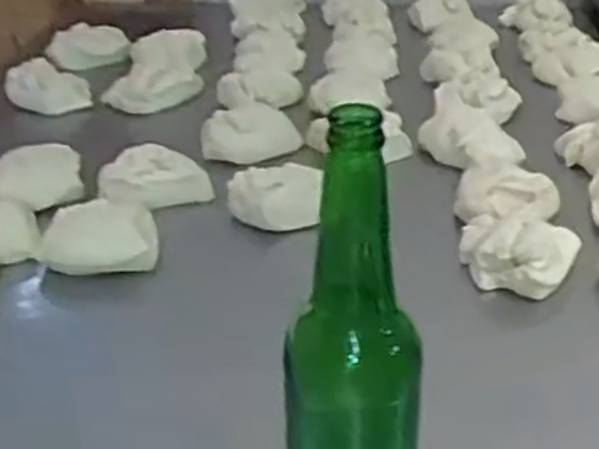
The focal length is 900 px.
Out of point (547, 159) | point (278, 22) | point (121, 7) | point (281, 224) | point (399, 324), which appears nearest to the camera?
point (399, 324)

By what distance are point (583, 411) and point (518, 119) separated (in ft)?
1.38

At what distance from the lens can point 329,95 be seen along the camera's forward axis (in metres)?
1.03

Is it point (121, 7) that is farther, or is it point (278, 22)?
point (121, 7)

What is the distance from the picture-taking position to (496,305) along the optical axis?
0.76 m

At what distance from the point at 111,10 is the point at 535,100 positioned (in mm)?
686

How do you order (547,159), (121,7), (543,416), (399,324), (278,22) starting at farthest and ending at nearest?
1. (121,7)
2. (278,22)
3. (547,159)
4. (543,416)
5. (399,324)

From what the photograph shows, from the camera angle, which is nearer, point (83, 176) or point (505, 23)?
point (83, 176)

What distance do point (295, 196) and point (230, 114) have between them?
185mm

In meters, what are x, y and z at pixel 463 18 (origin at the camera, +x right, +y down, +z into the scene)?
(0.229, -0.290, 1.240)

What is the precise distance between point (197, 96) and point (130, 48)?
0.512 ft

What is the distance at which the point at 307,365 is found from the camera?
1.537ft

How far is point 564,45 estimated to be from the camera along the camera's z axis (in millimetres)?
1149

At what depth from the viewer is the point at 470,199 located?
0.84m

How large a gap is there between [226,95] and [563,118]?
391 millimetres

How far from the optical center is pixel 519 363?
2.448ft

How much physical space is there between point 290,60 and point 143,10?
36.5 centimetres

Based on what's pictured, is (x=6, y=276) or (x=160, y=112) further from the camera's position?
(x=160, y=112)

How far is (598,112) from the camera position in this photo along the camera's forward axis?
3.426 feet

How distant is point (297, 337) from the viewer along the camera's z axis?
0.46m

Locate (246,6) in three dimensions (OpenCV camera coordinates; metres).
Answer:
(-0.074, -0.306, 1.260)

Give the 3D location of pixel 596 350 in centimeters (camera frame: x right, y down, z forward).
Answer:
(24.9, 10.6, 73.8)

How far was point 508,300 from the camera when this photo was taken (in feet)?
2.49
